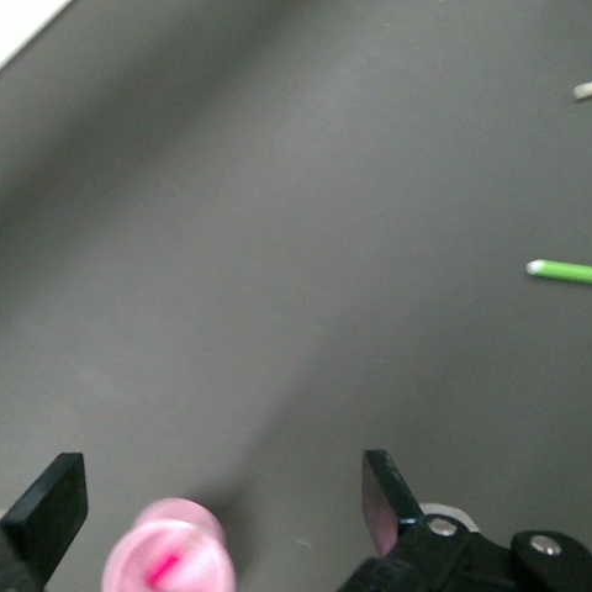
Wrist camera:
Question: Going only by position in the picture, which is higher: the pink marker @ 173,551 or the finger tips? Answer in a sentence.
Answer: The finger tips are higher in the picture.

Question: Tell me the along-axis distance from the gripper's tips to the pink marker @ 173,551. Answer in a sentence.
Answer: Along where the gripper points, the separation between its tips and the pink marker @ 173,551 is 22.6 centimetres.

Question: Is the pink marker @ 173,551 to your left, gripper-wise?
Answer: Yes.

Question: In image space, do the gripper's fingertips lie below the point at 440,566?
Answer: No.

